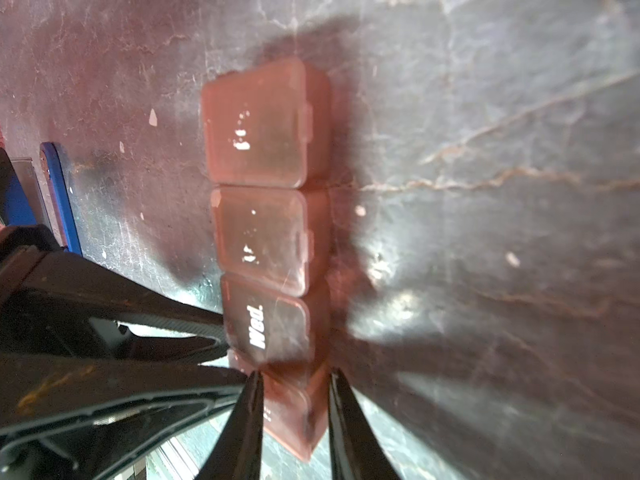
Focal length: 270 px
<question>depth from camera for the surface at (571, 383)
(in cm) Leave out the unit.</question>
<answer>6.8</answer>
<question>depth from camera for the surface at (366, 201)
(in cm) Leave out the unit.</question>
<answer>8.3</answer>
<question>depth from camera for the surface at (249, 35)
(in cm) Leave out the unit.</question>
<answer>9.2</answer>
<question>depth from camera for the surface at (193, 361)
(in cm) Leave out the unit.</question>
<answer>11.6</answer>
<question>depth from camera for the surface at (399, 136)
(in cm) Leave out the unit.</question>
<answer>7.4</answer>
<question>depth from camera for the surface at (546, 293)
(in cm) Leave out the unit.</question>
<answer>6.6</answer>
